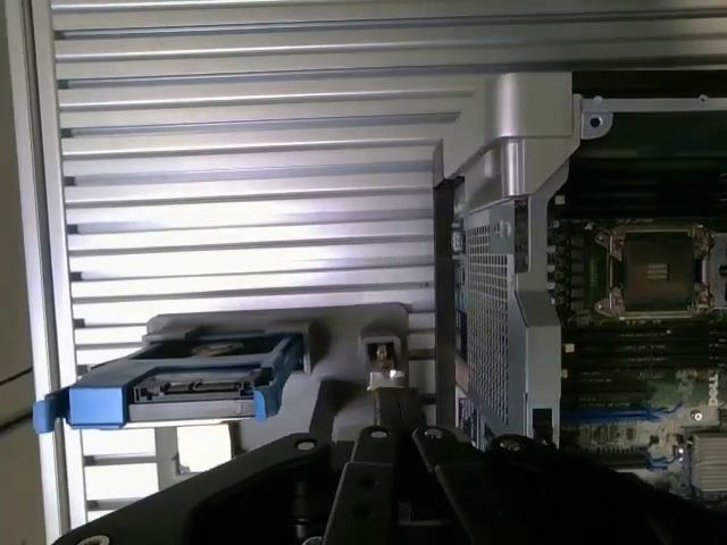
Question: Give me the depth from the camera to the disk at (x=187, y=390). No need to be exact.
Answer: Approximately 23 cm.

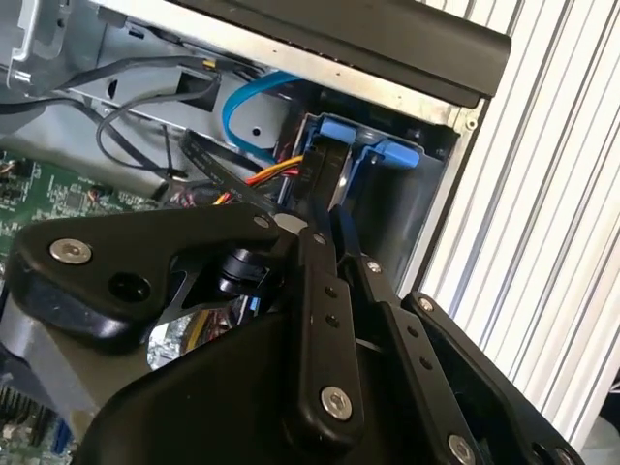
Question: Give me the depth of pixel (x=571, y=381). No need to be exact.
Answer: Approximately 38 cm.

